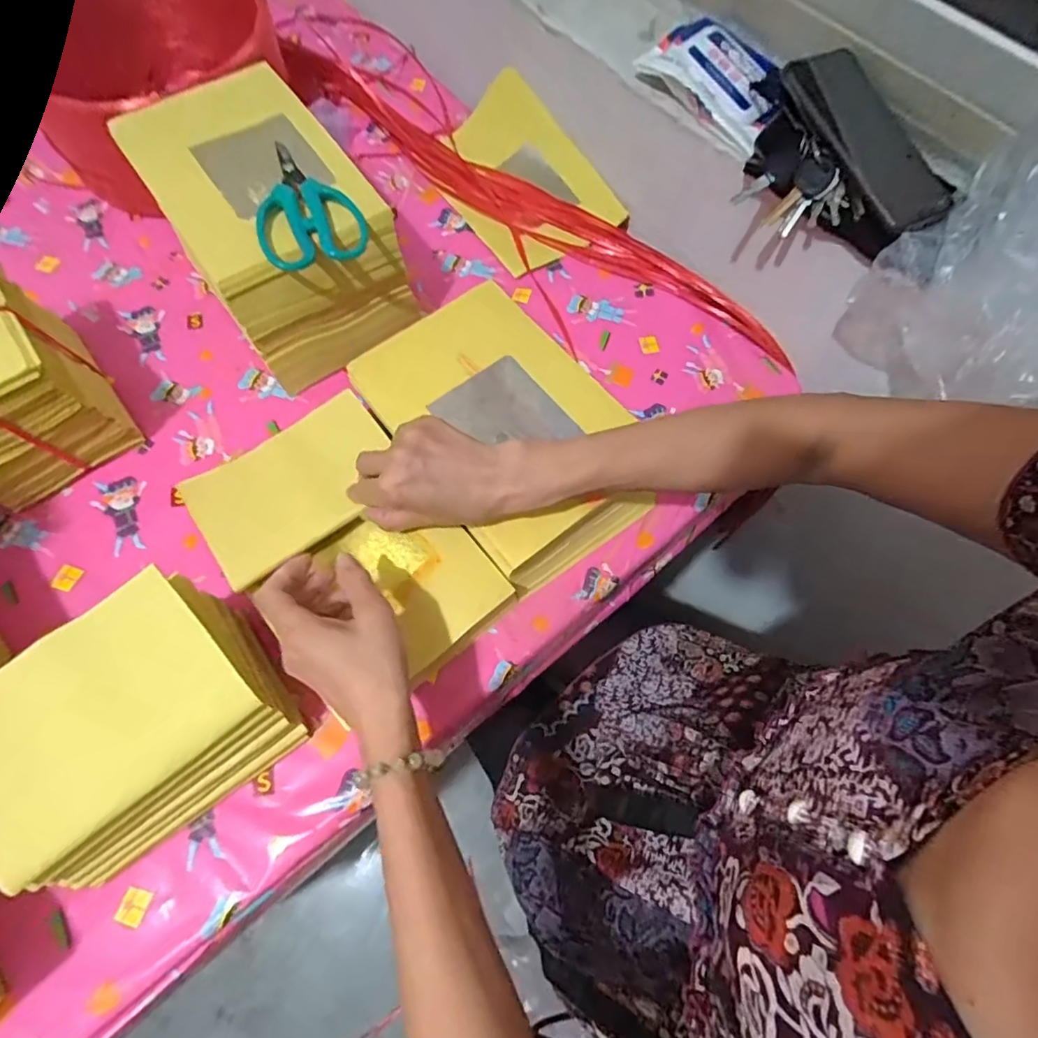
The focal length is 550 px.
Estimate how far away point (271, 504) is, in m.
0.443
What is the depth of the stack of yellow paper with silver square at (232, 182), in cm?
53.6
